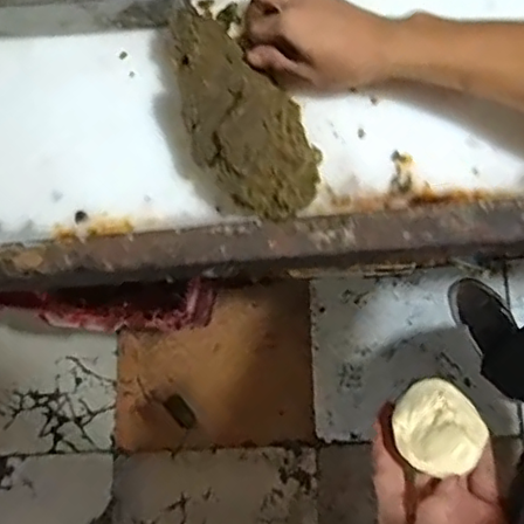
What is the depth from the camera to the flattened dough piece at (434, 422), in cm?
42.1
